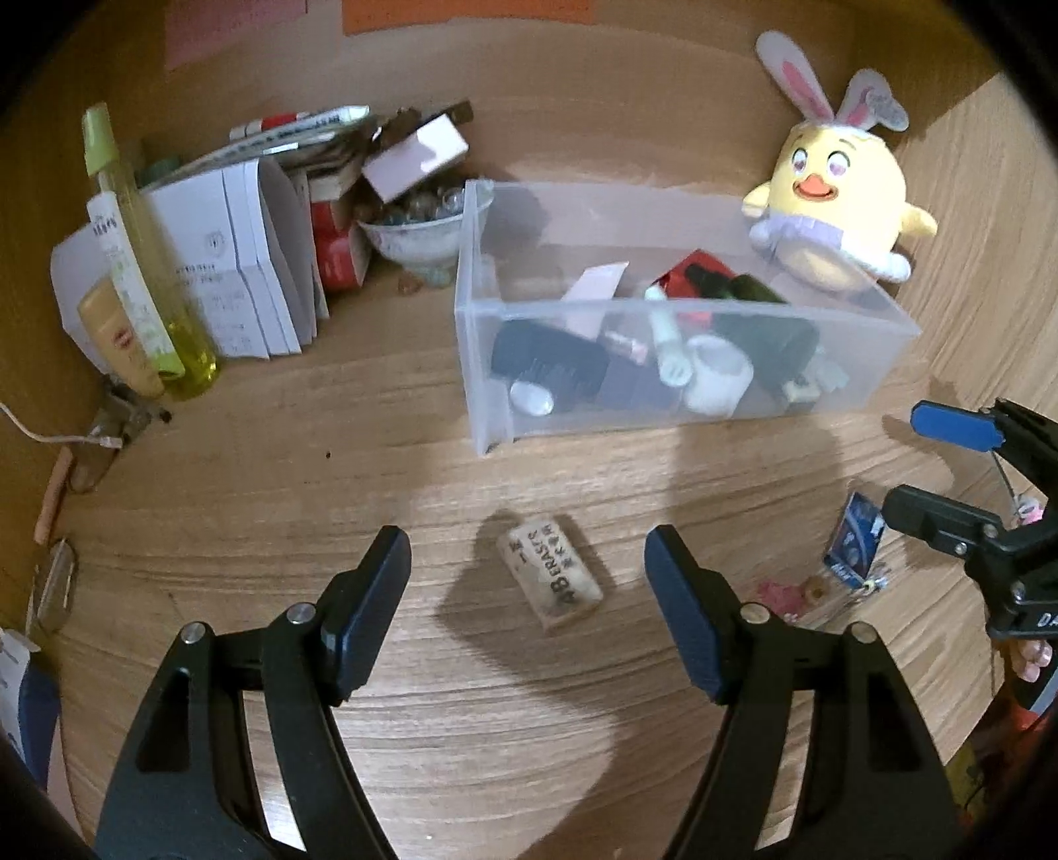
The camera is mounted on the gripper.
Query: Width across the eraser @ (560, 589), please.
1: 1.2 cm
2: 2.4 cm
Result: 2
